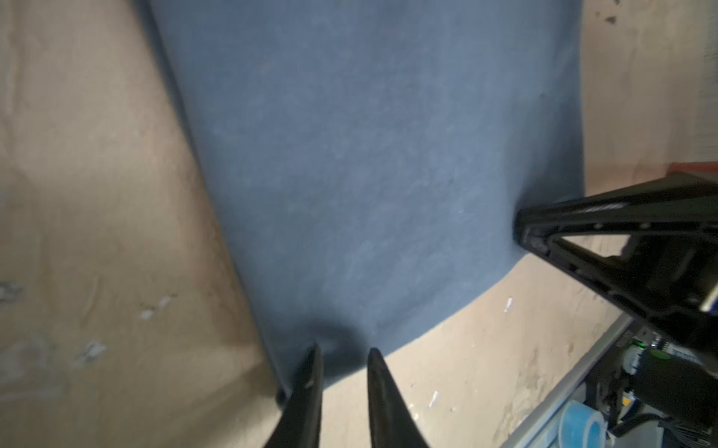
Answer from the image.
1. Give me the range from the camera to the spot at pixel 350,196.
9.0 cm.
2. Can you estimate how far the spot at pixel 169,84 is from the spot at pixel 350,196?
6.1 cm.
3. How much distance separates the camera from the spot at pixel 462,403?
16.1 cm.
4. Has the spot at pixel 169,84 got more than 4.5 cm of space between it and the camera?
Yep.
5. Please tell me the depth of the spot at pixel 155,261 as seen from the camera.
7.5 cm.
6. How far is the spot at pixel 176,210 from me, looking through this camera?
7.6 cm.
